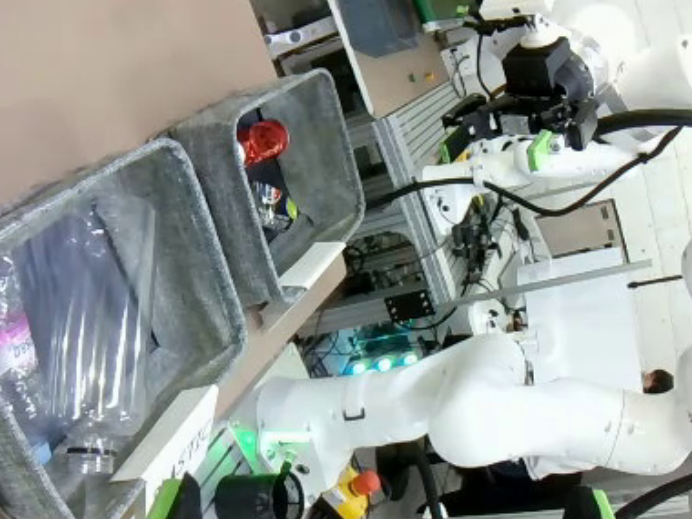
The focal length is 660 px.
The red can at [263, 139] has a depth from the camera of 3 feet.
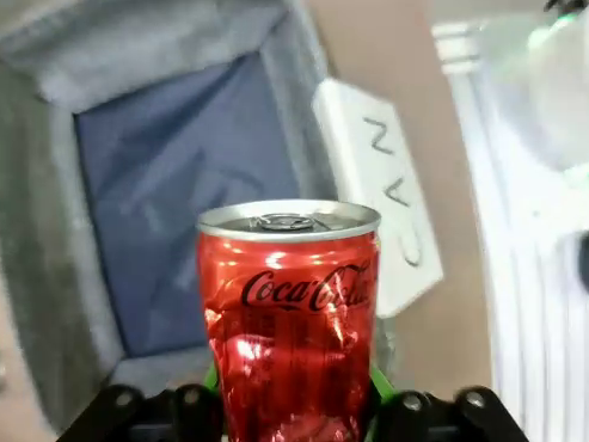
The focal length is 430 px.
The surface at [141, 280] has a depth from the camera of 1 foot.
